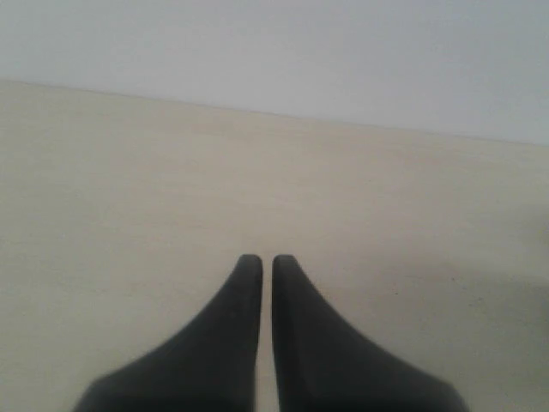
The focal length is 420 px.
[request] quick check: the point at (479, 37) or the point at (255, 190) closer to cam?
[reply] the point at (255, 190)
[request] hey which is further back, the point at (80, 317) or the point at (536, 166)
[reply] the point at (536, 166)
[request] Depth to the point at (253, 142), please. A rough figure will do. Say it as you would aloud.
[reply] sixty-one centimetres
[request] How far is the point at (547, 27) away from the point at (479, 37)? A rough figure will do. Say it as you would aloud.
[reply] nine centimetres
[request] The point at (255, 190) to the point at (80, 317), how far? A rough figure will do. Say it as you would aloud.
[reply] twenty-four centimetres
[request] Camera-to-point at (547, 27) range? A rough figure will do. Say it as you would aloud.
[reply] sixty centimetres
